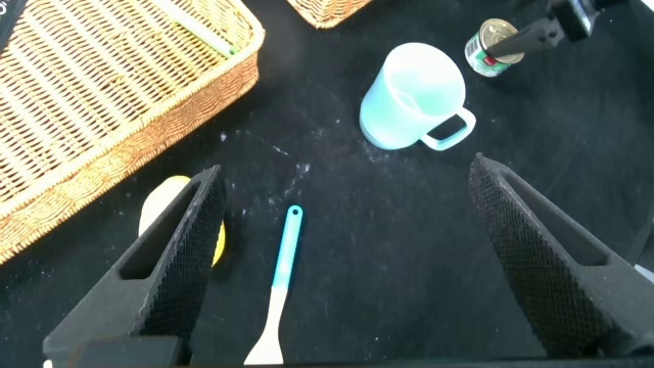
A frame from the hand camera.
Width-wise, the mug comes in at 9.4 cm.
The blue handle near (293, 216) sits 31.4 cm from the camera.
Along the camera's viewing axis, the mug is 33.2 cm out.
